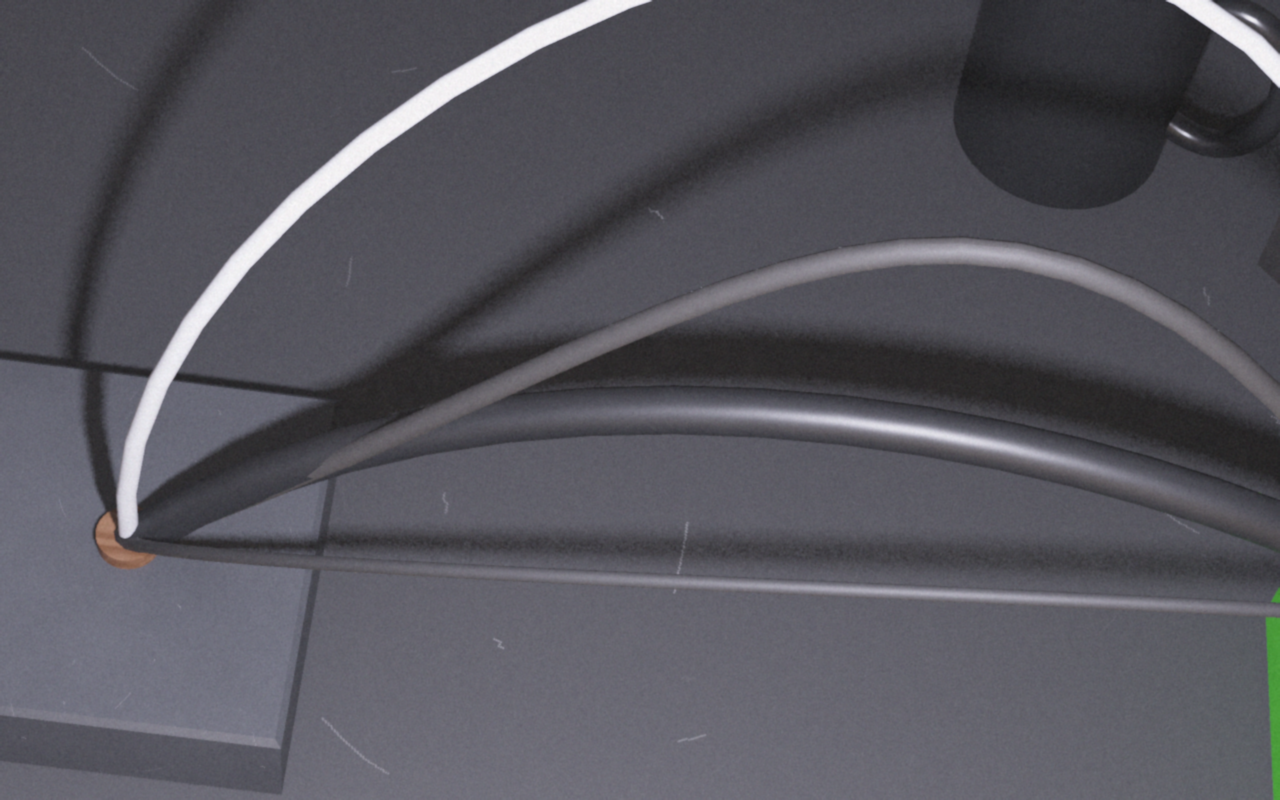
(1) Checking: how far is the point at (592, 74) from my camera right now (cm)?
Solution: The camera's distance to the point at (592, 74) comes out to 103.2 cm.
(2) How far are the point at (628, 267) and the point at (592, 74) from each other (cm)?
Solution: The straight-line distance between the point at (628, 267) and the point at (592, 74) is 8.6 cm.
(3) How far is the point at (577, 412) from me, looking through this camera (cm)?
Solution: Measured from the camera, the point at (577, 412) is 78.1 cm away.
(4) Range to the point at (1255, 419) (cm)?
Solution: The z-distance from the camera to the point at (1255, 419) is 97.5 cm.
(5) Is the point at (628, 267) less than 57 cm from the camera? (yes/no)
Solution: No.
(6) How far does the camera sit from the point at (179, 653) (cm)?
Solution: The depth of the point at (179, 653) is 84.9 cm.
